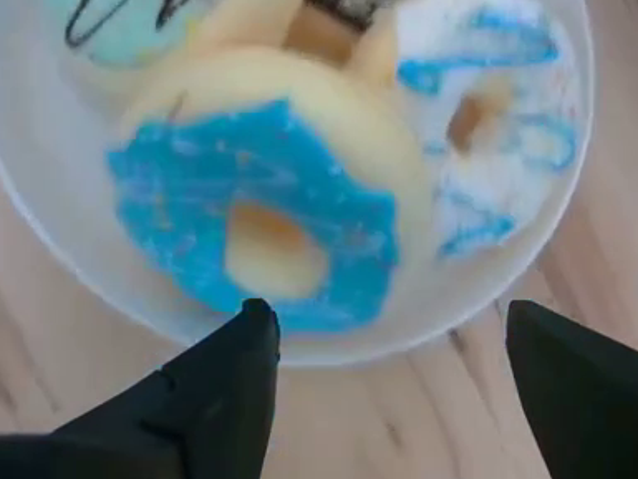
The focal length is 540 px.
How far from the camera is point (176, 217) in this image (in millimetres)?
129

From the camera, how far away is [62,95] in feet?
0.53

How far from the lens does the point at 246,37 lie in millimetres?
124

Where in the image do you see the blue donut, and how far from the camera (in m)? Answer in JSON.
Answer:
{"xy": [259, 234], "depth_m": 0.129}

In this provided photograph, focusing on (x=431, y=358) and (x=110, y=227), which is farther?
(x=431, y=358)

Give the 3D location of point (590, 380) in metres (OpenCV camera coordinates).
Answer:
(0.039, 0.020, 0.076)

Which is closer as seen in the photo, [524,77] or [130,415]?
[130,415]

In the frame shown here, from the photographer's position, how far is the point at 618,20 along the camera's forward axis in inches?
8.15

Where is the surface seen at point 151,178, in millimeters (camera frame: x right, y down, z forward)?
(-37, -14, 121)

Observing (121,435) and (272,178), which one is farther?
(272,178)

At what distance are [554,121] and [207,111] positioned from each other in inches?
3.95

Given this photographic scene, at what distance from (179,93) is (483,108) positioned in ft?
0.26

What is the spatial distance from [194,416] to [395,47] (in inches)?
4.02

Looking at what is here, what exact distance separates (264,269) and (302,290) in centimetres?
1.1

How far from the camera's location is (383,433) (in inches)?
7.08

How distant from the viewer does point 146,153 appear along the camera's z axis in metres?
0.12

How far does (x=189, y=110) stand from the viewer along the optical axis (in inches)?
4.36

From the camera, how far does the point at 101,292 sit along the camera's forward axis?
0.15m
